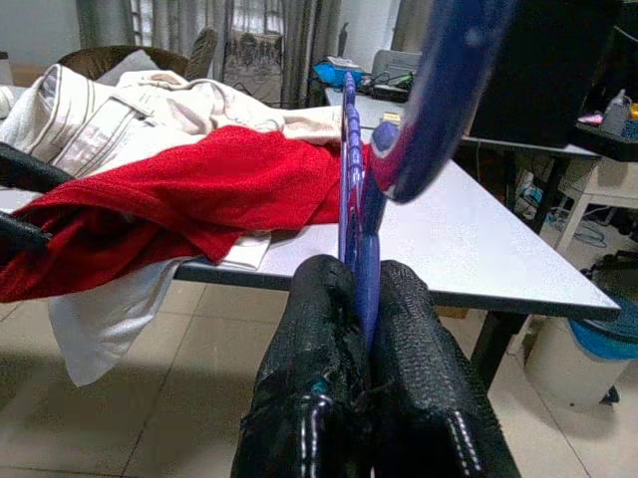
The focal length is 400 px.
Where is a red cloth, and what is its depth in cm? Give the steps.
Location: (191, 198)
Opposite edges: (147, 160), (179, 256)
Span in the image = √((179 − 147)² + (256 − 160)²) = 101 px
Actual span ≈ 8.3 cm
Distance from the camera = focal length × actual span ÷ span in the image = 400 × 8.3 ÷ 101 = 32.9 cm
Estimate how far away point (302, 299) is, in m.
0.073
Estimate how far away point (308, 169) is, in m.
0.430
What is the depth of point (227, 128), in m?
0.420
